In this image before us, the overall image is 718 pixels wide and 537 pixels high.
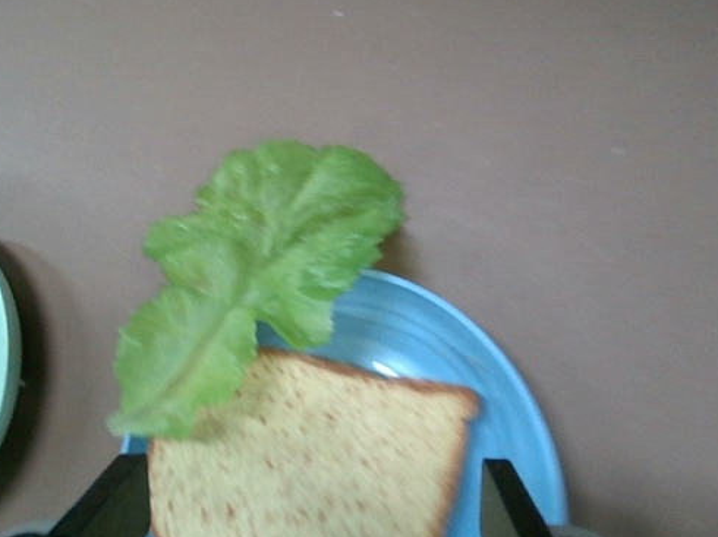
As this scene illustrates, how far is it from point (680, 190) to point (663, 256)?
1.17 inches

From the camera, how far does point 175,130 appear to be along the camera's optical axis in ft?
1.068

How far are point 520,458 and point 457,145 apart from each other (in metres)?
0.144

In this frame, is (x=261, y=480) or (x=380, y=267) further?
(x=380, y=267)

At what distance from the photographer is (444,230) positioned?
0.265 metres

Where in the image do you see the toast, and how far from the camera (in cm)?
(309, 498), 23.3 cm

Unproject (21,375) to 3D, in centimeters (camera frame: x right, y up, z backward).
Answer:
(-19.2, -6.1, -31.9)

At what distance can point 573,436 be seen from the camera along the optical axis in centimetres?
23.0

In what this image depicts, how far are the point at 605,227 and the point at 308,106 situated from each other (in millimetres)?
162

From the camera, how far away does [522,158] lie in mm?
262

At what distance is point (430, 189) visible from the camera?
0.891ft

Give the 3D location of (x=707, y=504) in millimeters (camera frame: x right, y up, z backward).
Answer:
(131, -89, -212)

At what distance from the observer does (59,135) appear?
1.157 feet

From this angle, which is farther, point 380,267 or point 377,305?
point 380,267

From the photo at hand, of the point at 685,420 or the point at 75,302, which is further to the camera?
the point at 75,302

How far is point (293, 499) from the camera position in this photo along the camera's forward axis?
0.235 metres

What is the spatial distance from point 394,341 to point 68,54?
294 millimetres

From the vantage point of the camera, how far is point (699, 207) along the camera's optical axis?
0.768 ft
